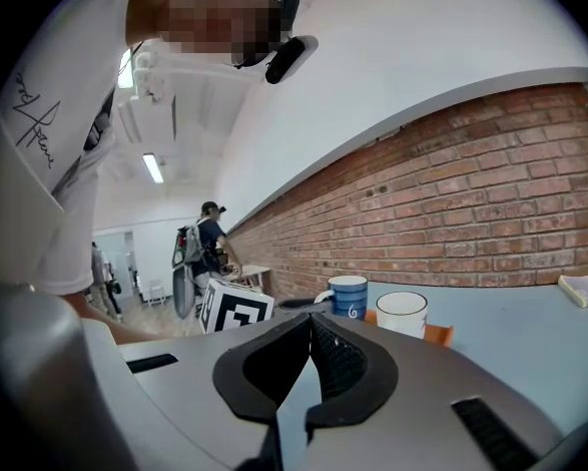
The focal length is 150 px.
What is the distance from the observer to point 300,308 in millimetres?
219

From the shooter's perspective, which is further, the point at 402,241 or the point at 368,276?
the point at 368,276

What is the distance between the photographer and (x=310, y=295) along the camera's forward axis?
44.91 inches

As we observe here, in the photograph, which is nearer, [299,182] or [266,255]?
[299,182]

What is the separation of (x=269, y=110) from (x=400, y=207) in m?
1.320

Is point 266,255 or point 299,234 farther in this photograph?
point 266,255

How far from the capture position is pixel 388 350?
0.054 metres

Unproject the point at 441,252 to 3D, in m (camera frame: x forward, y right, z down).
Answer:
(0.415, 0.547, 0.058)

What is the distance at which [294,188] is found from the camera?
1.165m

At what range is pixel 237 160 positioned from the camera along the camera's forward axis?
200.0 centimetres

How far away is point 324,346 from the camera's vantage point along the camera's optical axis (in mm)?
82

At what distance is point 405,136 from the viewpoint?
0.470 m

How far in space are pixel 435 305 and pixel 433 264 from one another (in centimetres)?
17.9

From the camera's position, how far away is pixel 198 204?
13.206 feet

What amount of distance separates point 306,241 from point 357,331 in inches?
40.61

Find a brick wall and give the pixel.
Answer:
(504, 205)

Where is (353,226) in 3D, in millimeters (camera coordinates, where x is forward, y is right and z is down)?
(756, 308, -46)

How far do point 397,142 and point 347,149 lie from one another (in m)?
0.229
